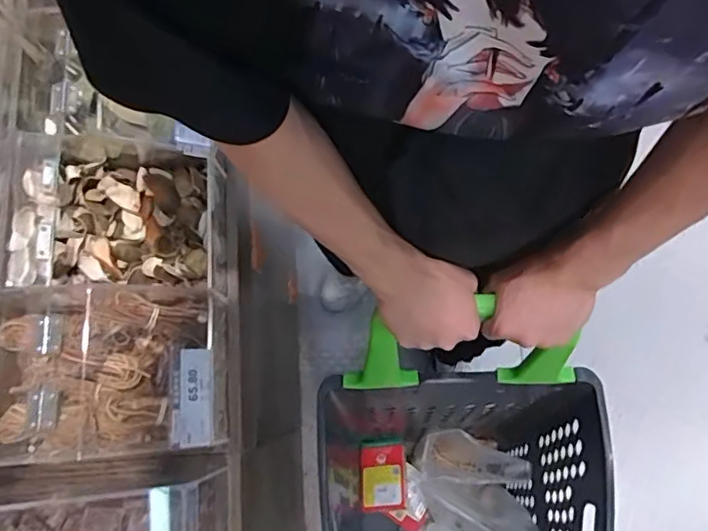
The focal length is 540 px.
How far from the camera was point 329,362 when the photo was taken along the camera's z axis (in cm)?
130.3

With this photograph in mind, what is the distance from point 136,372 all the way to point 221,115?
34.0 centimetres

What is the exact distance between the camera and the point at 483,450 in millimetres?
1112

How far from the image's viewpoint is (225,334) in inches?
26.12

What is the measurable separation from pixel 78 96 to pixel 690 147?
61.0 cm

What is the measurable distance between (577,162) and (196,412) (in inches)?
17.06

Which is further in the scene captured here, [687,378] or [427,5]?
[687,378]

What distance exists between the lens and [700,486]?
121.6 cm

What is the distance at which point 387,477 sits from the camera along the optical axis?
1113 millimetres

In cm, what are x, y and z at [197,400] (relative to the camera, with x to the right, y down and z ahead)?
(-16.3, 14.2, 56.8)

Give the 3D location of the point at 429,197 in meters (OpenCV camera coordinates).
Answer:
(0.060, -0.054, 0.432)

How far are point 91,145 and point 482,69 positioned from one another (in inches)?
19.55

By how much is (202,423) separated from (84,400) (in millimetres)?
118

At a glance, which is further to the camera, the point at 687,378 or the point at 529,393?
the point at 687,378

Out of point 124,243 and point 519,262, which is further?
point 124,243

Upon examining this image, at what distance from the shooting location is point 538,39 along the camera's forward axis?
265 mm

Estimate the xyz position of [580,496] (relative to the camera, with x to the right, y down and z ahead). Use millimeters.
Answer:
(324, 329, 770)

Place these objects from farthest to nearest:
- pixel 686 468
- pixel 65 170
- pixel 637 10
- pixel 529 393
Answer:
pixel 686 468 > pixel 529 393 > pixel 65 170 > pixel 637 10

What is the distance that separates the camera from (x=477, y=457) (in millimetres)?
1122

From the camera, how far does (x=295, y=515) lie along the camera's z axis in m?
1.044

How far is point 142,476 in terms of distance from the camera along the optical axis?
63.4 cm

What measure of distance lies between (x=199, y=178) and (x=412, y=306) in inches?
12.01

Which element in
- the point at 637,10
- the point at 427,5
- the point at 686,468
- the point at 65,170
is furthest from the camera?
the point at 686,468
